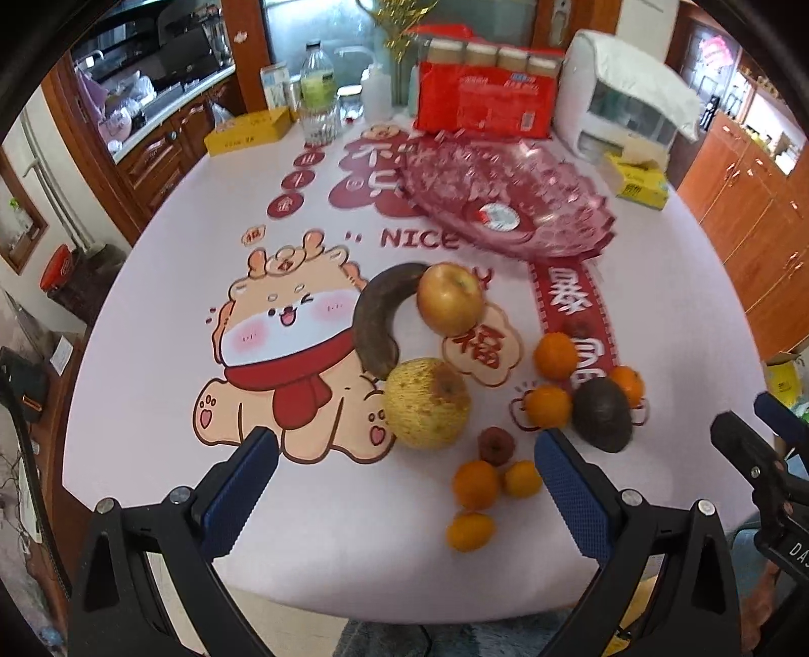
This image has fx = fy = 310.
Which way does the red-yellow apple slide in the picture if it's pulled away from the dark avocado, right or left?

left

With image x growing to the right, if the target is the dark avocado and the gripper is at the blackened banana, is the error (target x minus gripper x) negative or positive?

positive

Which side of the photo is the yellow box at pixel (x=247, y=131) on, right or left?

left

